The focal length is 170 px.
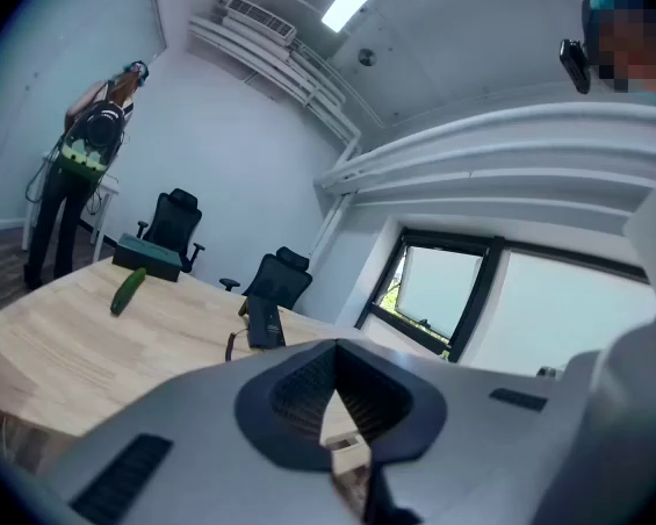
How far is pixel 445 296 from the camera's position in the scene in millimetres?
1343

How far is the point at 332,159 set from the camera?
2269 mm

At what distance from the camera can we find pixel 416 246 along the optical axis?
1.524m

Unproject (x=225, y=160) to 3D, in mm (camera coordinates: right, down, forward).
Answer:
(-1167, -1141, 1657)

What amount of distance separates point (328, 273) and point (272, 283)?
685 millimetres

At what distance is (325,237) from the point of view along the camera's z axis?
6.487ft

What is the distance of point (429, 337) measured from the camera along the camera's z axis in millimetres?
1117

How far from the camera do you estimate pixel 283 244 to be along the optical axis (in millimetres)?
2212

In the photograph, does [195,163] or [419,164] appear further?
[195,163]

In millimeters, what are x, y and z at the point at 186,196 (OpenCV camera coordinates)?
(-1499, -677, 1496)

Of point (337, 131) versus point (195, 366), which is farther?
point (337, 131)

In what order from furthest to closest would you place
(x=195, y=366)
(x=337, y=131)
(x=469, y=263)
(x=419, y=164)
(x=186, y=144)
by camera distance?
(x=337, y=131) > (x=186, y=144) > (x=469, y=263) > (x=419, y=164) > (x=195, y=366)

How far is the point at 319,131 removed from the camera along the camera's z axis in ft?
6.849

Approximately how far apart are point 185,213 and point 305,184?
147.8 centimetres

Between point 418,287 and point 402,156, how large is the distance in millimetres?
1185

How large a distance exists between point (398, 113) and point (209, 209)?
2597mm

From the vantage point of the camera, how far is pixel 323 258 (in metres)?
2.210

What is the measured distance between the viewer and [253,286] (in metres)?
1.447

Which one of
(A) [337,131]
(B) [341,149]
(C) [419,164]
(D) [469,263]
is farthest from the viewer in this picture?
(B) [341,149]

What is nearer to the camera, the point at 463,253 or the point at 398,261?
the point at 463,253

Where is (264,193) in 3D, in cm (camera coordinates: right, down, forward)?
(-77.3, -82.8, 195.9)

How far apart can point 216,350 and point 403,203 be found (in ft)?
5.468

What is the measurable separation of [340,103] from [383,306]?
240.5 centimetres
